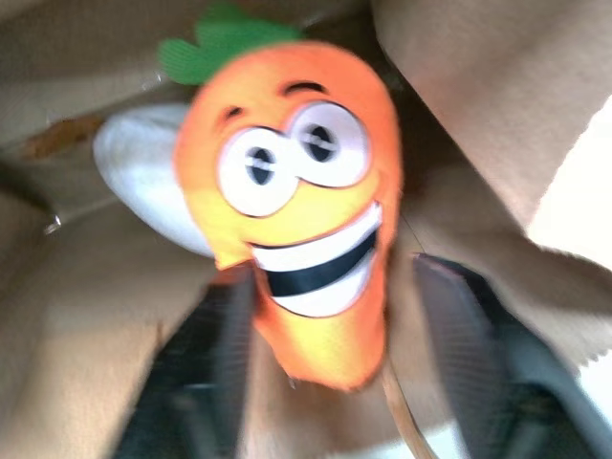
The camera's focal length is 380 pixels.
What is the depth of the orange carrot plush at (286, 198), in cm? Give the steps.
Actual span ~ 6.0 cm
Edges: (191, 210), (400, 184)
Apparent span = sqrt((400 - 191)**2 + (210 - 184)**2) = 211 px
Depth = focal length * actual span / apparent span = 380 * 6.0 / 211 = 10.8 cm
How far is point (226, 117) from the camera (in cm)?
10.1
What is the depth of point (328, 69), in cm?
10.1
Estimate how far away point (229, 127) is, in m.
0.100
